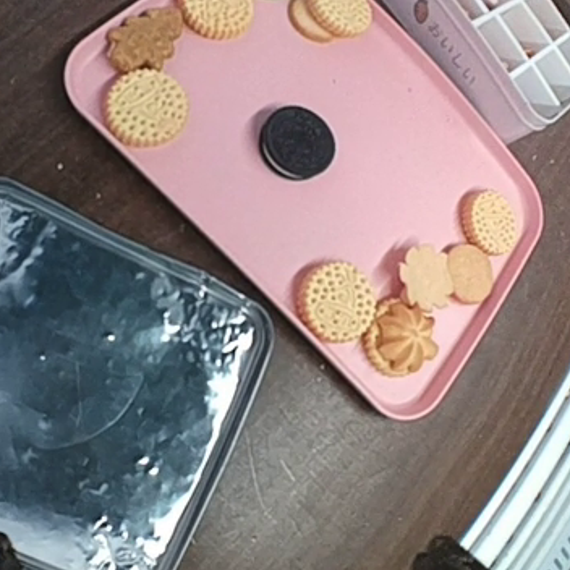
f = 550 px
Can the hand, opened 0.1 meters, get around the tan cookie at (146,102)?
Yes.

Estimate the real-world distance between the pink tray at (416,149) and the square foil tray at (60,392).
~0.276 meters.

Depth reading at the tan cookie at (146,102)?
~0.293 meters.

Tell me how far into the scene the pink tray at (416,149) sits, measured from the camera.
~0.349 meters.

